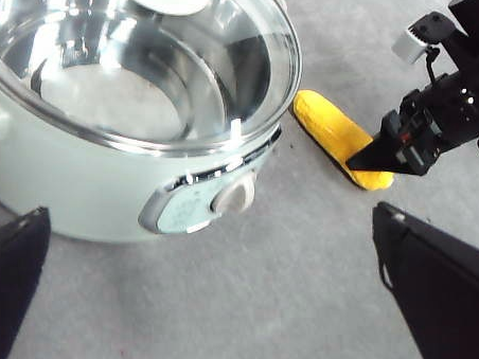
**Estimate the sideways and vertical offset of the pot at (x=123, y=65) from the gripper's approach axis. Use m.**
You'd move 0.085 meters to the left and 0.036 meters down.

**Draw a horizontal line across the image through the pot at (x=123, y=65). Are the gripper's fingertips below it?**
Yes.

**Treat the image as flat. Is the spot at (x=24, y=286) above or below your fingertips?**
The spot at (x=24, y=286) appears below the fingertips in the image.

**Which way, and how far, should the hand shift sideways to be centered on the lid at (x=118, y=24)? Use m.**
Approximately 0.085 meters to the left.

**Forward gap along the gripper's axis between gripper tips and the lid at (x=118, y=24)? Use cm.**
About 32.4 centimeters along the axis.

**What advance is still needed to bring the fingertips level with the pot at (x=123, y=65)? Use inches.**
About 13.1 inches.

